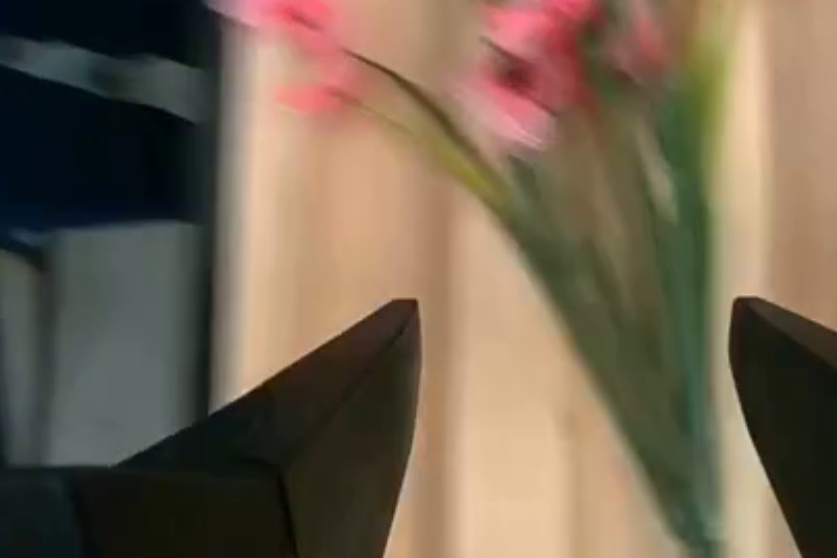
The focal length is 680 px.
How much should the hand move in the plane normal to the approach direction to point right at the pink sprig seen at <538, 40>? 6 mm left, 33 mm up
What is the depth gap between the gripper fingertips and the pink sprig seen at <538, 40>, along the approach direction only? ~101 mm
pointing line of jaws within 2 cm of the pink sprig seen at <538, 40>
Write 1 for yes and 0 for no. 0
